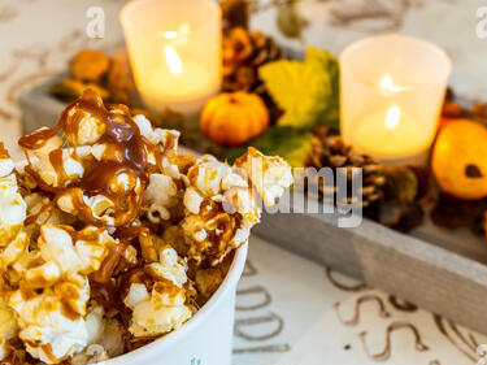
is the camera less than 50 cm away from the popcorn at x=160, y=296 Yes
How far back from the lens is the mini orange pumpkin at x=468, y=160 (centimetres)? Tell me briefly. 45.7 cm, roughly.
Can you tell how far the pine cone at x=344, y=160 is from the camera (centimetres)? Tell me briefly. The camera is 45.5 cm from the pine cone at x=344, y=160.
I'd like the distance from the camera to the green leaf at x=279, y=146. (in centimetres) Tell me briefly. Estimated at 48.2 cm.
